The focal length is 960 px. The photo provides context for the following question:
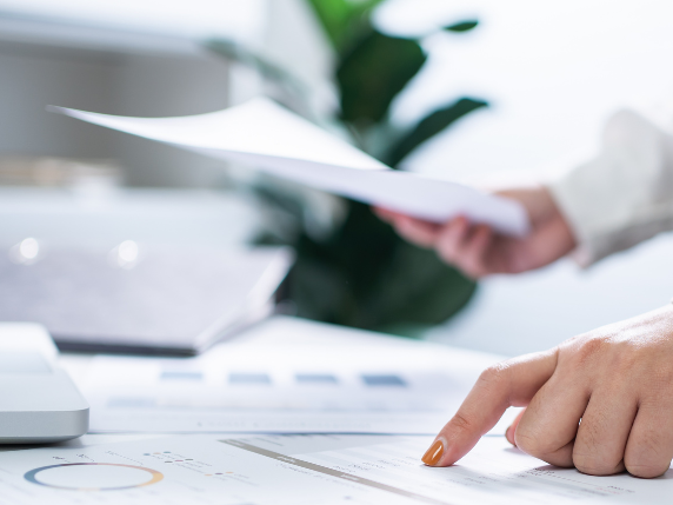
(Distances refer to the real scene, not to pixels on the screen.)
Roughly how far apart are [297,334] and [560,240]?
1.03ft

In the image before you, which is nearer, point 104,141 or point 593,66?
point 593,66

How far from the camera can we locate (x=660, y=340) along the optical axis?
0.50 metres

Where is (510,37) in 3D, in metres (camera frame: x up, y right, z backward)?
(0.53, 0.43, -2.35)

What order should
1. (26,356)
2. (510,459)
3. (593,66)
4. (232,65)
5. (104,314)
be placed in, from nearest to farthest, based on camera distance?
(510,459) → (26,356) → (104,314) → (593,66) → (232,65)

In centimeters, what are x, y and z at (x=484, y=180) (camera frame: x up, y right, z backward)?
(8, 17, -112)

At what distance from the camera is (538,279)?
233 centimetres

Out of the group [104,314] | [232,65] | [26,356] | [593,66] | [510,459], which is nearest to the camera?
[510,459]

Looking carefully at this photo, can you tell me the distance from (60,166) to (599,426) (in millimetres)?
2046

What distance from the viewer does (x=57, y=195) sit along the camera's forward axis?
2301 mm

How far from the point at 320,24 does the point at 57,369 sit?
5.24 feet

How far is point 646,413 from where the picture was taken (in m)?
0.49

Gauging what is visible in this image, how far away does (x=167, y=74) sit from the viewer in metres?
2.83

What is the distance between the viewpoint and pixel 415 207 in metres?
0.97

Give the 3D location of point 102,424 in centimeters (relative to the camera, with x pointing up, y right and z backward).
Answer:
(-11, -15, -62)

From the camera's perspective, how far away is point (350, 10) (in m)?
2.11

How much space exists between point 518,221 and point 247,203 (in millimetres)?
1632

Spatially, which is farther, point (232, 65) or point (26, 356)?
point (232, 65)

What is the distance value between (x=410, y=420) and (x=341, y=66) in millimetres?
1494

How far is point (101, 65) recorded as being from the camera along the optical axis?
114 inches

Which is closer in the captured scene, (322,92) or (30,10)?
(30,10)

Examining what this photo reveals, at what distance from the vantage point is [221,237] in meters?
2.52

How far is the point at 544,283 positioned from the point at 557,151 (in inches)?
13.0
